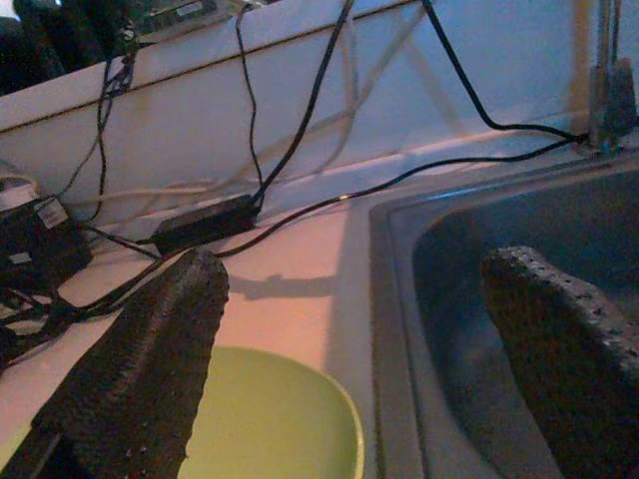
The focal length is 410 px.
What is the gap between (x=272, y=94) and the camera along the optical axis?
1.529 feet

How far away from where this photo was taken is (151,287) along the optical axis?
0.080m

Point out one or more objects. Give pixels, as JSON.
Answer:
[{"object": "green plate", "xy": [270, 419]}]

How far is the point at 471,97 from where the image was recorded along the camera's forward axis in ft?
1.311

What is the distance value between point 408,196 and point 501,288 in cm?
38.9

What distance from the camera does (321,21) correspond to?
1.389 feet

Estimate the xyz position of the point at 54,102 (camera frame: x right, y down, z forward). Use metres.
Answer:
(-0.342, -0.180, 0.512)

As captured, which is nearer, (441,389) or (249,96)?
(441,389)

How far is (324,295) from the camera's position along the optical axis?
1.099 feet

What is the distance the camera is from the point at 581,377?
0.215 feet

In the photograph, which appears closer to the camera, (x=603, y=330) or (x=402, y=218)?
(x=603, y=330)

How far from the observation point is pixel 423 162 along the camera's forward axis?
0.494m

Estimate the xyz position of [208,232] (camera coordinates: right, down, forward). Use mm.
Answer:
(-142, -12, 506)

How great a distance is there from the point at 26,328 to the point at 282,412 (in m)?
0.346

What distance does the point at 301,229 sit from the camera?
1.544ft

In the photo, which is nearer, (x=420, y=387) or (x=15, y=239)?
(x=420, y=387)

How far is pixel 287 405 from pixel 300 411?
1.1 cm

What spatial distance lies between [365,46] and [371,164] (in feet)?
0.444
